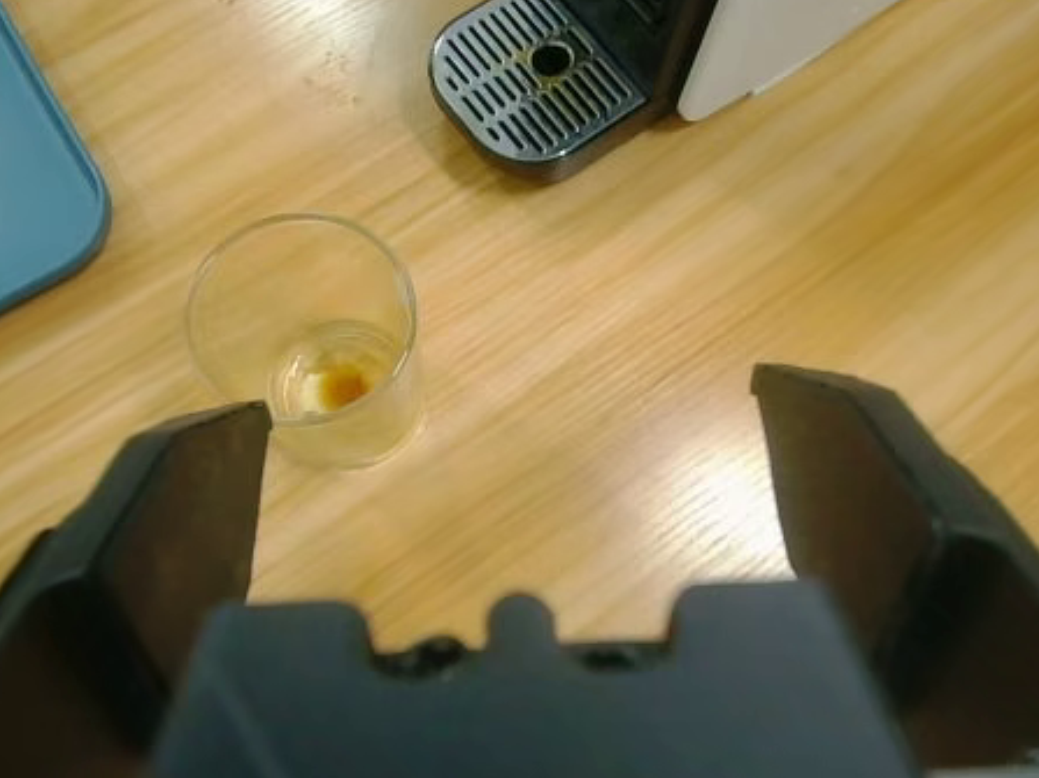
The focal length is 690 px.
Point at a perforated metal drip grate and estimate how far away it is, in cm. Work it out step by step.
Pixel: (528, 84)
Edge pixels: (468, 14), (582, 143)
Apparent size = √((582 − 468)² + (143 − 14)²) = 172 px
Actual size ≈ 8.0 cm
Depth = focal length × actual size ÷ apparent size = 690 × 8.0 ÷ 172 = 32.1 cm
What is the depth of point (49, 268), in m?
0.29
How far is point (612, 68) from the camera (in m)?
0.31
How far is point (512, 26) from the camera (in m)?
0.31
